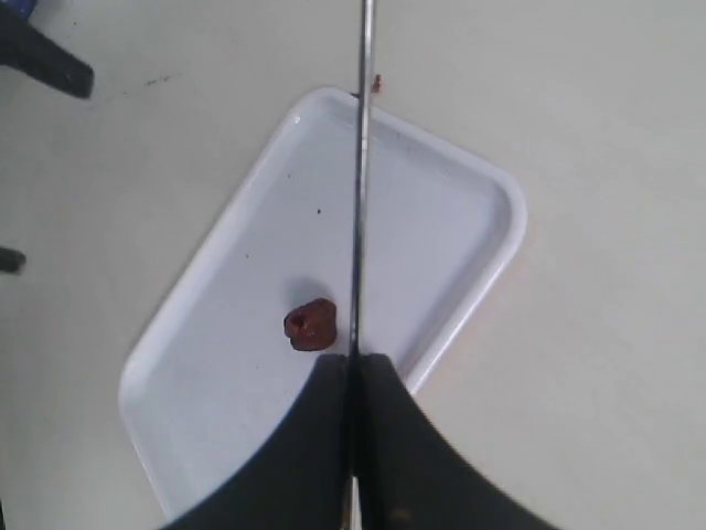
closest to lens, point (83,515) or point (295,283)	point (295,283)
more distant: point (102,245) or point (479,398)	point (102,245)
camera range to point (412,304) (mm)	266
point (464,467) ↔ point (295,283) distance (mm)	248
